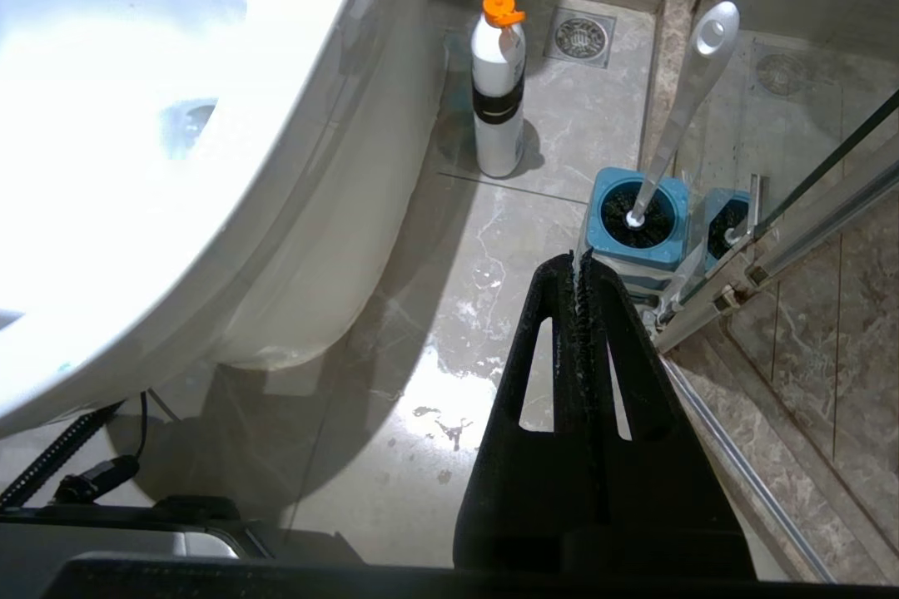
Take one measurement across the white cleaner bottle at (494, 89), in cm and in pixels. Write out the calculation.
Physical size ≈ 6.0 cm
Opposite edges: (471, 90), (525, 88)
Size in pixels = √((525 - 471)² + (90 - 88)²) = 54 px
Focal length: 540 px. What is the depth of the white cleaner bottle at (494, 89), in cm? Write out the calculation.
Distance = focal length × physical size / size in pixels = 540 × 6.0 / 54 = 60.0 cm
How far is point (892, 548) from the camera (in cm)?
62.2
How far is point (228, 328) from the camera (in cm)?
39.7
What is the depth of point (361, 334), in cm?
69.0
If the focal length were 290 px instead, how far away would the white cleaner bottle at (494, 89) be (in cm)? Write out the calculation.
Distance = focal length × physical size / size in pixels = 290 × 6.0 / 54 = 32.2 cm
